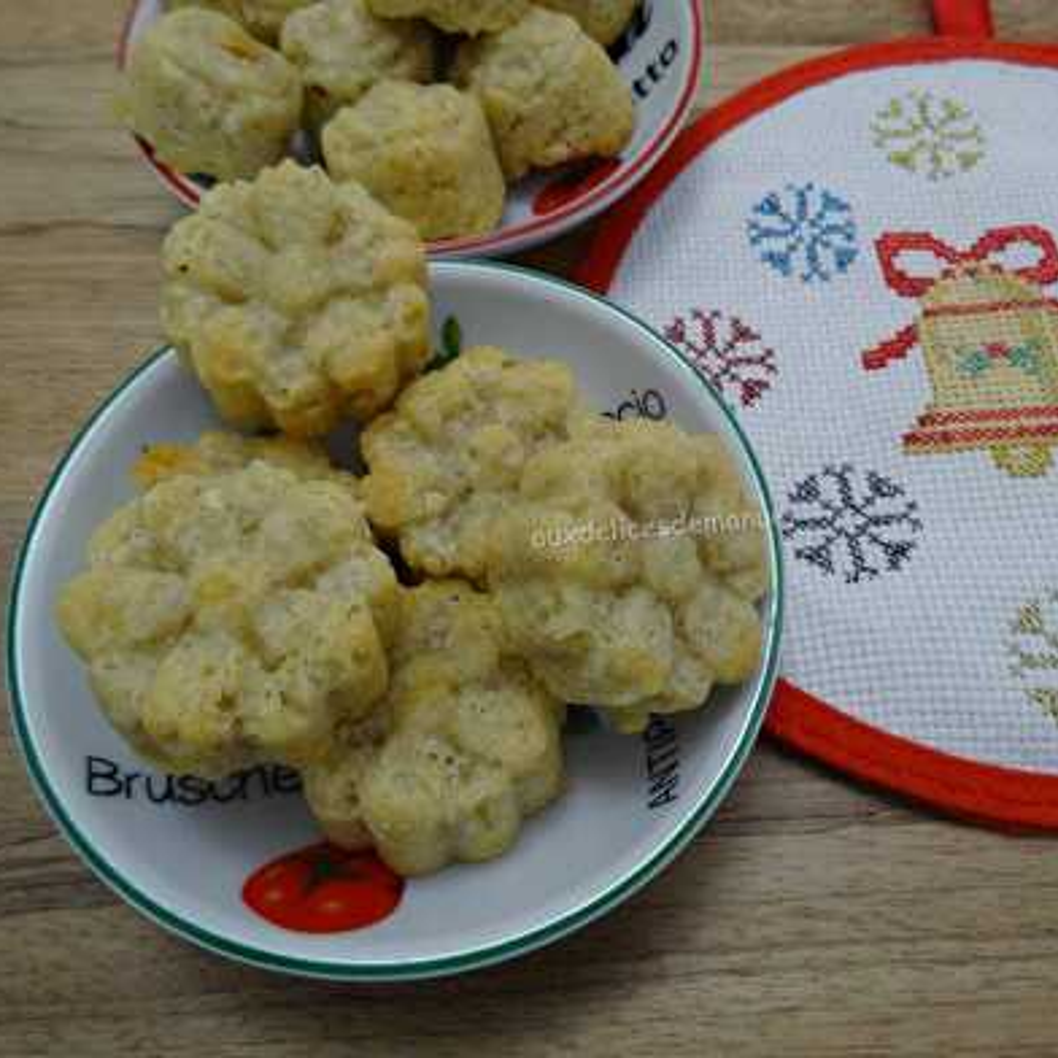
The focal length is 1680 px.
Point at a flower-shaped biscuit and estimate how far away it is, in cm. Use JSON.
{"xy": [233, 616], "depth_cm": 29.3}
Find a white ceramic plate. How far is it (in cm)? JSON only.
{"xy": [263, 808], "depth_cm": 31.9}
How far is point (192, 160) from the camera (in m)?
0.378
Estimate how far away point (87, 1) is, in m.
0.453
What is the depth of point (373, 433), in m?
0.332
